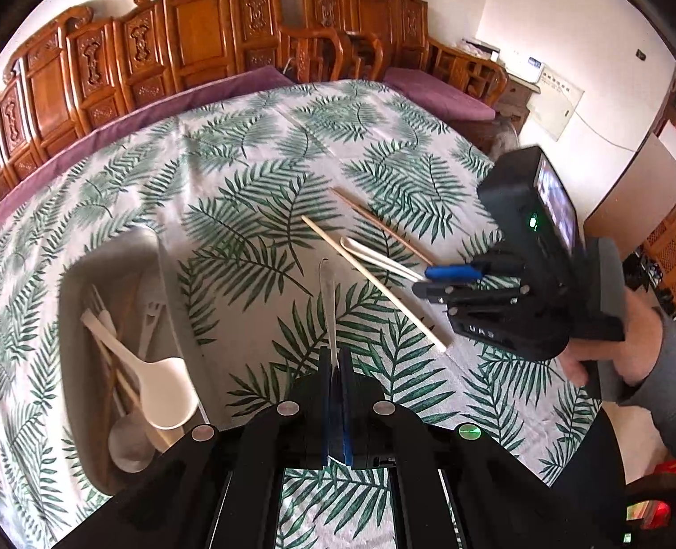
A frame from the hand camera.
> Does the metal spoon at pixel (129, 442) lie beyond 10 cm of the camera? Answer yes or no.
Yes
> How far away from the viewer does the point at (162, 377) sit? Tell me briefly.
Estimated at 16.1 cm.
> Roughly how far is the point at (162, 377) from the white spoon at pixel (158, 384) in the actual scene? Tell me briefly.
Close to 0.7 cm.
